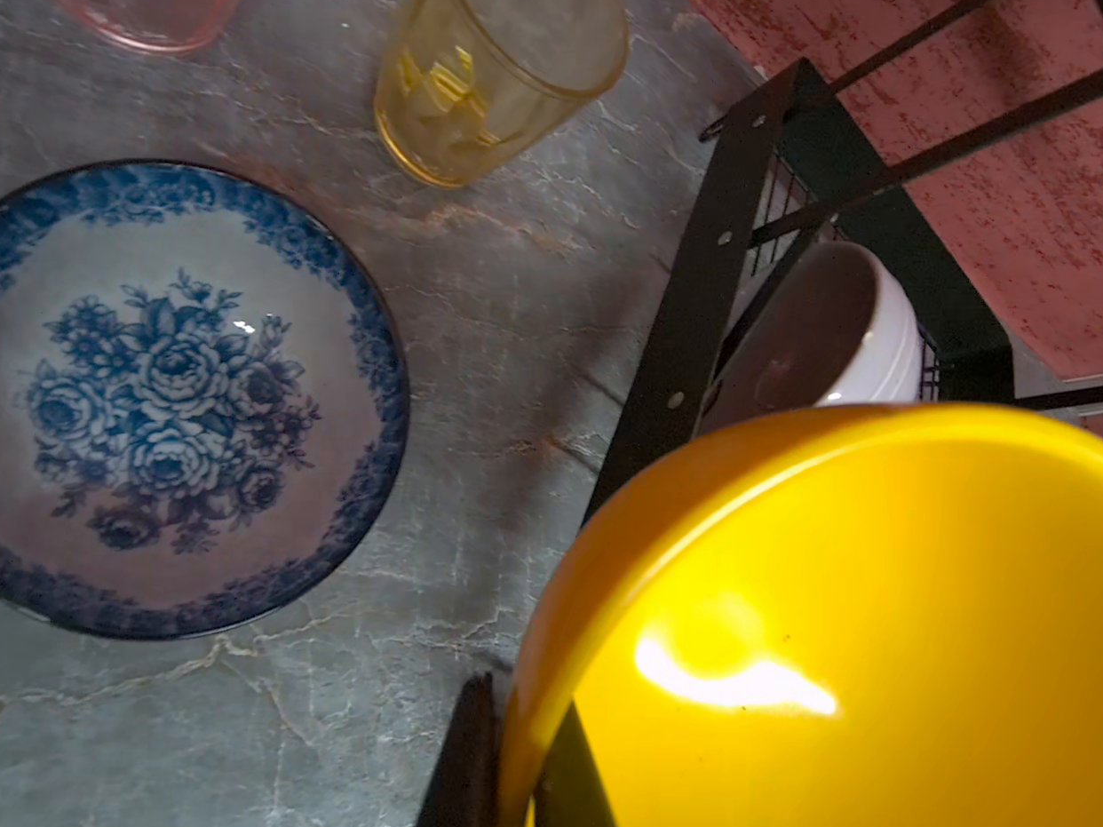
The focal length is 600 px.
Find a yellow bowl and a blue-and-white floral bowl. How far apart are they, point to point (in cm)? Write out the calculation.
Yellow bowl: at (888, 632), depth ~ 11.3 cm
Blue-and-white floral bowl: at (148, 369), depth ~ 19.4 cm
Offset across the image ~ 19.4 cm
Depth offset = 19.4 - 11.3 = 8.1 cm
Total distance = sqrt(offset across the image**2 + depth offset**2) = sqrt(19.4**2 + 8.1**2) = 21.0 cm
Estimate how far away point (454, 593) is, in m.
0.243
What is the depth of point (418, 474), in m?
0.245
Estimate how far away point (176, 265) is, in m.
0.192
